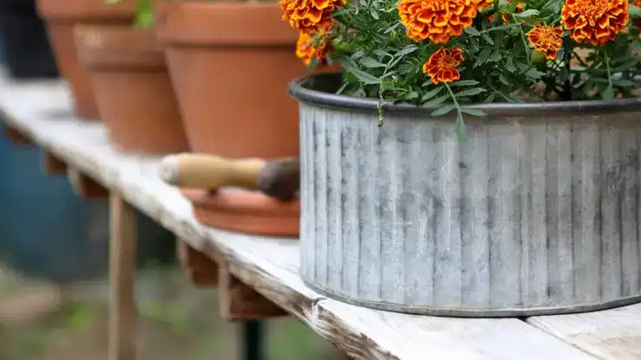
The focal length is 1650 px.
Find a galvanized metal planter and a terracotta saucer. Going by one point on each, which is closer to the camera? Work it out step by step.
Galvanized metal planter: at (489, 203), depth ≈ 116.6 cm
Terracotta saucer: at (246, 212), depth ≈ 146.4 cm
Compare the depths: 116.6 < 146.4
Closer to the camera: galvanized metal planter
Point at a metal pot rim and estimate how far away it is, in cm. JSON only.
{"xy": [502, 107], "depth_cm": 115.0}
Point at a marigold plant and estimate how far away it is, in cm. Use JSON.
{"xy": [491, 6], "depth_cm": 120.0}
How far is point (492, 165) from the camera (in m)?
1.16
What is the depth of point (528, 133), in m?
1.16
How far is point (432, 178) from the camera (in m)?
1.17
